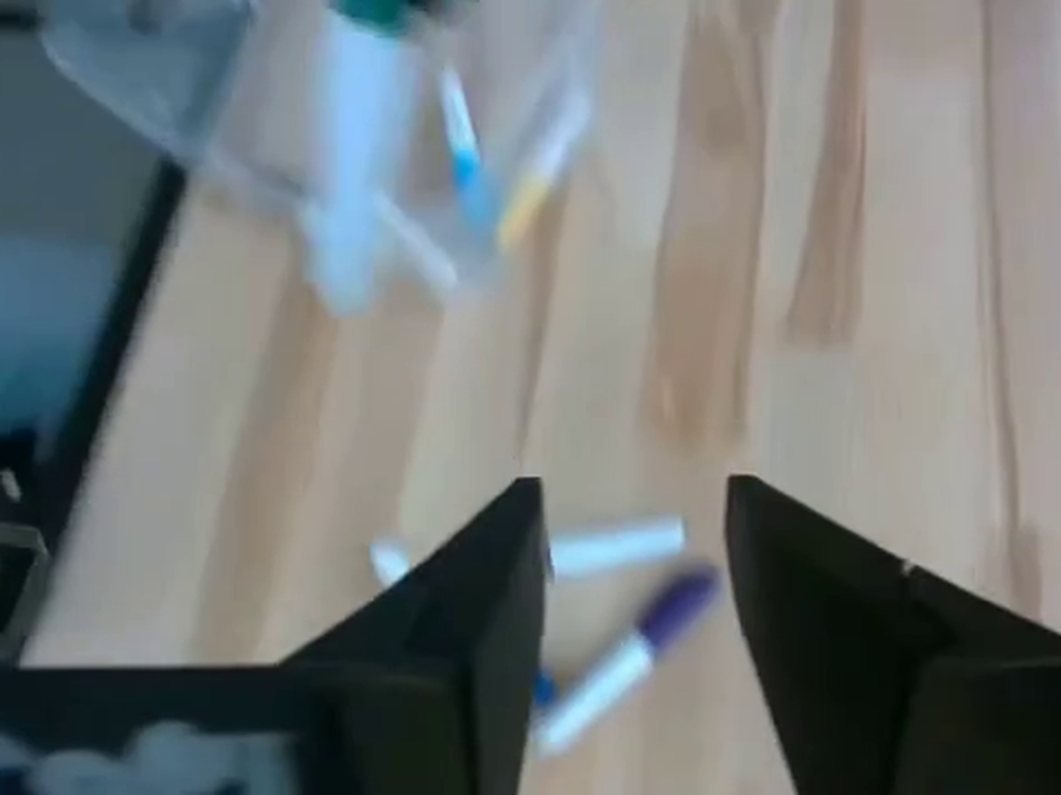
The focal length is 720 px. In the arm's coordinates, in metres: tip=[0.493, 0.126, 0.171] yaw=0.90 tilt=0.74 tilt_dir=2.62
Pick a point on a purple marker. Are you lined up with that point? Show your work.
Purple marker: pixel (686, 597)
Where the gripper would land, going straight down: (675, 609)
Gap right in the picture ≈ 0.004 m
Gap up in the picture ≈ 0.005 m
Picture right, in the arm's axes = (cos(yaw), sin(yaw)) = (cos(0.90), sin(0.90)) = (0.622, 0.783)
Picture up, in the arm's axes = (-sin(yaw), cos(yaw)) = (-0.783, 0.622)
Move = gap right × picture right + gap up × picture up = 0.004 × (0.622, 0.783) + 0.005 × (-0.783, 0.622) = (-0.001, 0.006) m
New position = tip + move = (0.493, 0.126) + (-0.001, 0.006) = (0.492, 0.132) m
Distance to move = √((-0.001)² + 0.006²) = 0.006 m
Lined up (within 0.02 m)? 0.006 < 0.02, so yes
